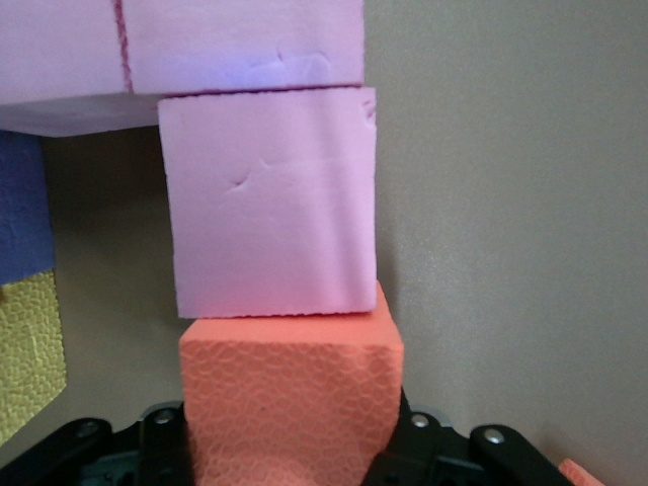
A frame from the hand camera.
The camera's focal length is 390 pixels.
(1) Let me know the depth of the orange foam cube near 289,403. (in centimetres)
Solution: approx. 11 centimetres
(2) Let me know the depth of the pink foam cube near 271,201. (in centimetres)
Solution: approx. 11 centimetres
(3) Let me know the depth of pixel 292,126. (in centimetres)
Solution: approx. 10 centimetres
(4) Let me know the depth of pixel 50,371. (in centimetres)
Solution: approx. 17 centimetres
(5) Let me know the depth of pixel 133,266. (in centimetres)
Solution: approx. 17 centimetres
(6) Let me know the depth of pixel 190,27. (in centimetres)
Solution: approx. 10 centimetres
